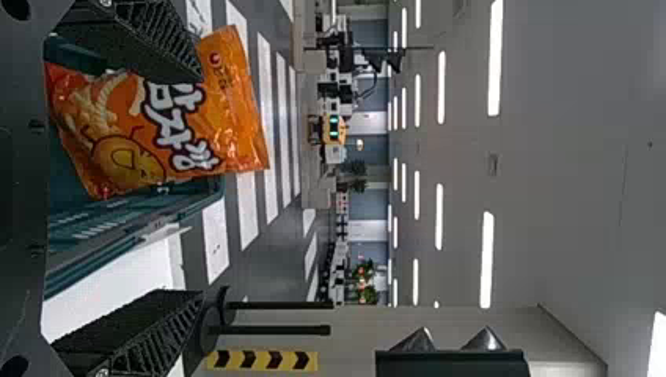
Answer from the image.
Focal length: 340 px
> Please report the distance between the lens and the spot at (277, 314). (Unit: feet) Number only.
9.7
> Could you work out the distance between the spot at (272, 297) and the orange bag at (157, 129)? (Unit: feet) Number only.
13.9
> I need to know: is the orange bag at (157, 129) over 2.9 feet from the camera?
nope
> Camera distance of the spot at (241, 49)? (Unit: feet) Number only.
1.3
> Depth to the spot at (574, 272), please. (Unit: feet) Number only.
8.2
